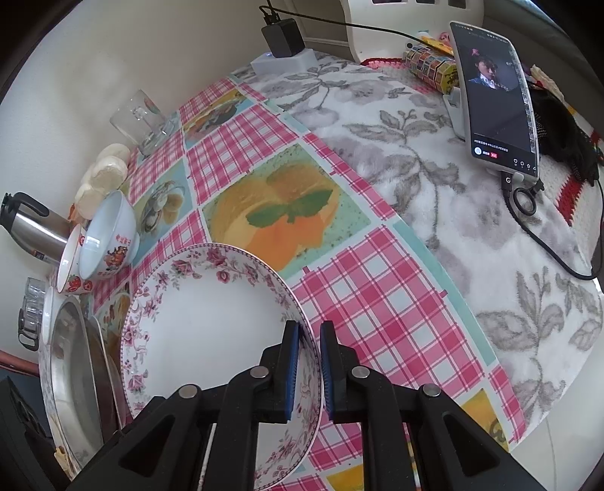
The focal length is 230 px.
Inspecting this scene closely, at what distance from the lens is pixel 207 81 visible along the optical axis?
14.87 inches

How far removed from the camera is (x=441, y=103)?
0.178 metres

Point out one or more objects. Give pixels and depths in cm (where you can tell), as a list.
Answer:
- glass mug (141,121)
- large steel pan (71,382)
- strawberry bowl (71,264)
- stand (455,115): 16.5 cm
- charger (283,34)
- steel kettle (34,226)

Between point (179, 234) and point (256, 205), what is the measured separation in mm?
90

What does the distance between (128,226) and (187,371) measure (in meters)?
0.164

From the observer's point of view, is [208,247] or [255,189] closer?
[208,247]

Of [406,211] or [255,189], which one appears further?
[255,189]

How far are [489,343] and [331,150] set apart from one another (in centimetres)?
19.4

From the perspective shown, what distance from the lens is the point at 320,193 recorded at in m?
0.173

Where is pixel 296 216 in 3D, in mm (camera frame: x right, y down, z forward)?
(-8, -37, 172)

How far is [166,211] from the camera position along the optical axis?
23.1cm

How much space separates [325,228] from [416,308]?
8.2 centimetres

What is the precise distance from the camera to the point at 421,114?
0.578 ft

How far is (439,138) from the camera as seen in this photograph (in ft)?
0.523

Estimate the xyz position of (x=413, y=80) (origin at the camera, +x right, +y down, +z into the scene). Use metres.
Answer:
(0.141, -0.244, 0.206)

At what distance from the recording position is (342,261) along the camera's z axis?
15.0 centimetres

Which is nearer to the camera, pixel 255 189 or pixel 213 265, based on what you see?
pixel 213 265

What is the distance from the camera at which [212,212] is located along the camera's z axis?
20.2cm
